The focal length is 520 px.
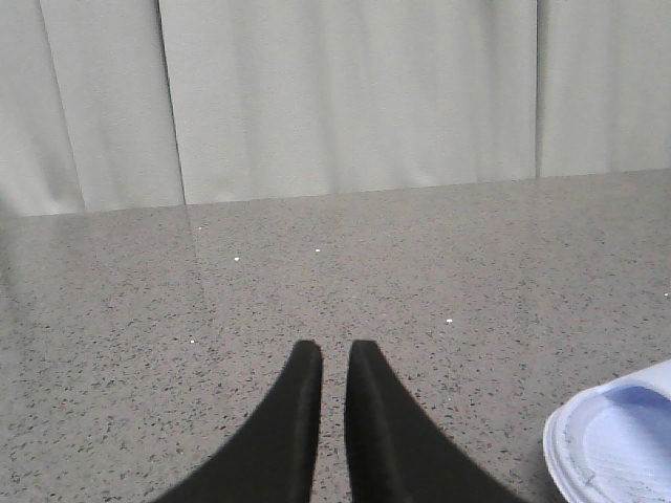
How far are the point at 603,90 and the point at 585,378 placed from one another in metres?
0.468

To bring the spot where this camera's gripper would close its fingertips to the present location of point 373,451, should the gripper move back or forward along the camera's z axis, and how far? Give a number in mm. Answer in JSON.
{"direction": "back", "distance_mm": 41}

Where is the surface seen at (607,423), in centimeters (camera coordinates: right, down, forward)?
(11.1, 7.9, 21.3)

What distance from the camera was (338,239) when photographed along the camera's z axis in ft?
1.585

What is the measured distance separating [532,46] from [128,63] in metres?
0.453

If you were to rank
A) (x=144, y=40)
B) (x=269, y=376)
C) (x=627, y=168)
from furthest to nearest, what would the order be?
(x=627, y=168), (x=144, y=40), (x=269, y=376)

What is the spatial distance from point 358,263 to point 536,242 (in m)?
0.155

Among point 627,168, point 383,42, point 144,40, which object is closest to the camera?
point 144,40

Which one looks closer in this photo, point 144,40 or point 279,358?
point 279,358

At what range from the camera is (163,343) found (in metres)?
0.329

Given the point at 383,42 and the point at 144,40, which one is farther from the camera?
the point at 383,42

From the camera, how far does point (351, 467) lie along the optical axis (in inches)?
3.94

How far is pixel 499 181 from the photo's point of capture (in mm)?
631

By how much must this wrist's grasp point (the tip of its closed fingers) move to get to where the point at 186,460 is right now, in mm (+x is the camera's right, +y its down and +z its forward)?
(-67, 70, 117)

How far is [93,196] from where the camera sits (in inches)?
24.27

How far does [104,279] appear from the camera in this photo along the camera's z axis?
0.430 metres

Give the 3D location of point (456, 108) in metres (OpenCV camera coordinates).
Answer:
(0.144, -0.146, 0.618)

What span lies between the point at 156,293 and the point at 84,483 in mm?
184

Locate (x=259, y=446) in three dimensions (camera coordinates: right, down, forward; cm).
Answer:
(-1.1, 3.0, 7.2)

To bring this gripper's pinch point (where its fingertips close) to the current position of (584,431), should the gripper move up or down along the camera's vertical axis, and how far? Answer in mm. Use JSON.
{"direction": "down", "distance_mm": 45}

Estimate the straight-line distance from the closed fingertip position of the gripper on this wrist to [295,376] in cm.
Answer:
2.5

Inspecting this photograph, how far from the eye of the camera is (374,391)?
3.52 inches

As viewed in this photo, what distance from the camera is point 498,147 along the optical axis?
2.099 ft

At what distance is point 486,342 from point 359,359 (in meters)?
0.227

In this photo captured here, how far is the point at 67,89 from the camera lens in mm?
569

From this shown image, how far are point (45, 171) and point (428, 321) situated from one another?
0.500 metres

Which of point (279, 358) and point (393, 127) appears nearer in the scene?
point (279, 358)
